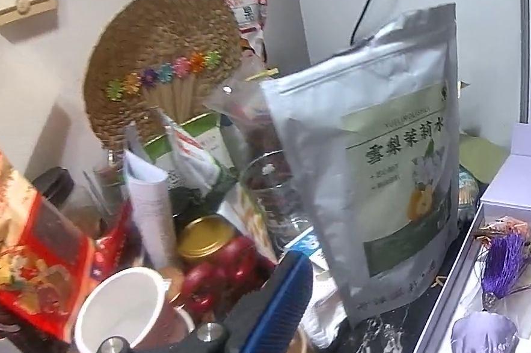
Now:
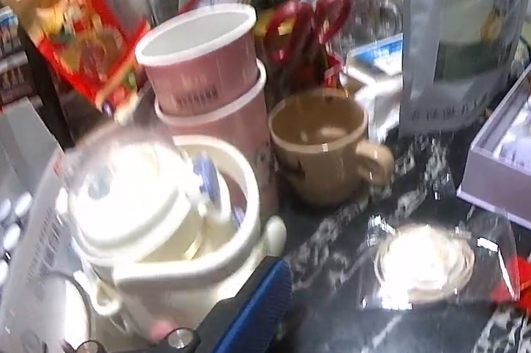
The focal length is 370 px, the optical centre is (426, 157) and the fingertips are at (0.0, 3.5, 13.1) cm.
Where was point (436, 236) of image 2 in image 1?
out of view
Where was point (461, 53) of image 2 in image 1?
[391, 242]
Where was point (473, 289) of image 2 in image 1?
out of view
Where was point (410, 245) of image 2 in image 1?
out of view
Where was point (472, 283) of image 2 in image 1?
out of view
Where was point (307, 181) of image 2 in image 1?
out of view
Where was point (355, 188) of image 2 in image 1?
out of view
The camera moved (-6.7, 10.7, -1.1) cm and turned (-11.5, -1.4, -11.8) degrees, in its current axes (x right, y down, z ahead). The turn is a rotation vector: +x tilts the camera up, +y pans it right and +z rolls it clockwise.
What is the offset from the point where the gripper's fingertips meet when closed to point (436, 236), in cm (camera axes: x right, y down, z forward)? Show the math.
Same point in image 1: out of view, so can't triangulate
Estimated depth: about 28.7 cm
Right of the camera = (x - centre x) * depth / focal length = (436 - 426) * 28.7 / 370 = 0.8 cm
Down from the camera = (y - centre y) * depth / focal length = (236 - 157) * 28.7 / 370 = 6.1 cm
From the fingertips = (right, down, depth) - fingertips = (0.8, 6.1, 28.7) - (0.0, 3.5, 13.1) = (0.8, 2.6, 15.6) cm
Between the fingers? no
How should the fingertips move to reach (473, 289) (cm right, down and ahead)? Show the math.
Same point in image 1: out of view, so can't triangulate
Estimated depth: about 26.1 cm
Right of the camera: about 3.5 cm
Down from the camera: about 9.8 cm
From the fingertips = (right, down, depth) - fingertips = (3.5, 9.8, 26.1) - (0.0, 3.5, 13.1) = (3.5, 6.3, 13.0) cm
Between the fingers? no
